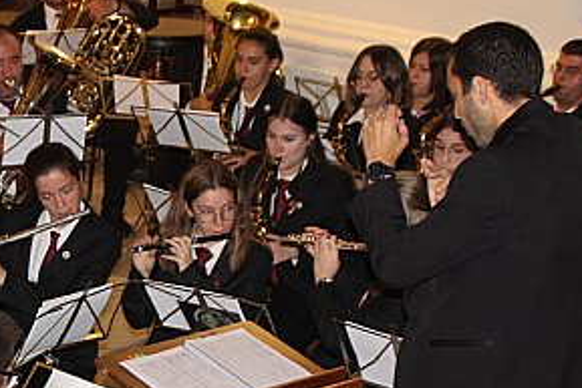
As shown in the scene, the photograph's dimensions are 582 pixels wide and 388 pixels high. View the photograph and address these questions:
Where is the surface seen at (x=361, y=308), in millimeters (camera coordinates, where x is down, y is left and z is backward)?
(419, -256, -5785)

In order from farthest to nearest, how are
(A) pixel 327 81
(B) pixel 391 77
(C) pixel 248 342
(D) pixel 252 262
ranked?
(A) pixel 327 81, (B) pixel 391 77, (D) pixel 252 262, (C) pixel 248 342

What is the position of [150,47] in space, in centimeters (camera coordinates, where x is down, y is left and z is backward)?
(-101, 97, -1078)

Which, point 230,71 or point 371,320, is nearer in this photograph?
point 371,320

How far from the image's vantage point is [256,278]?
19.4 ft

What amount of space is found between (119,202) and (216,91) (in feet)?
3.71

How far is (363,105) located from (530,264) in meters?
3.40

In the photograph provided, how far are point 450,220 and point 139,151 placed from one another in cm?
440

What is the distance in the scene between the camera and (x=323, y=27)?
9.15m

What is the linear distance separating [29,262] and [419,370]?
2.22m

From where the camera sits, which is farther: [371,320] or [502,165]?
[371,320]

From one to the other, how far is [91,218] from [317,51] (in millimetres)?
3387

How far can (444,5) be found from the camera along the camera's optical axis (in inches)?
343

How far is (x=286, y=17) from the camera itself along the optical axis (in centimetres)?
938

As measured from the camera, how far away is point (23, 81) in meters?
7.87

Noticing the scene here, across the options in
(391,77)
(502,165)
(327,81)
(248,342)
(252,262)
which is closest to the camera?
(502,165)

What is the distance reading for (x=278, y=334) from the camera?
6.43 m

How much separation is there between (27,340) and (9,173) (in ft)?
7.96

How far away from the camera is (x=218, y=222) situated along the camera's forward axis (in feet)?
19.3

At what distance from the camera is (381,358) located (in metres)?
5.01

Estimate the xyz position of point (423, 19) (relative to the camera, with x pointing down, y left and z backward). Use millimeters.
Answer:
(-968, -731, -8822)

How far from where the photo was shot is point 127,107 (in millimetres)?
7610
